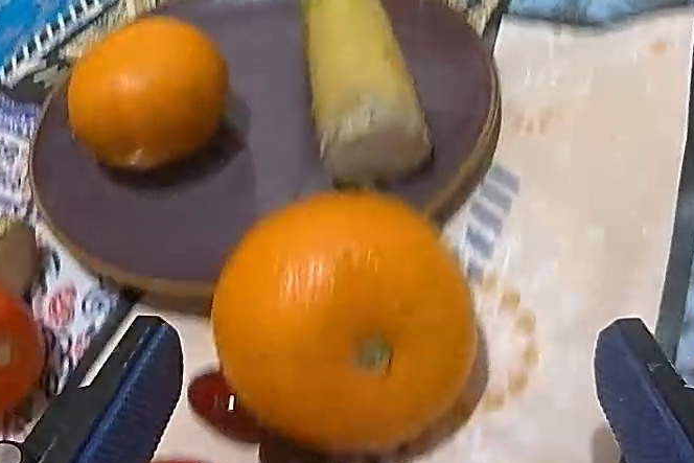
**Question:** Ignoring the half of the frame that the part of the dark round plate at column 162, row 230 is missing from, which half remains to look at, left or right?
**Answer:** left

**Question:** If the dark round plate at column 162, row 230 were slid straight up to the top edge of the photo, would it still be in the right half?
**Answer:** no

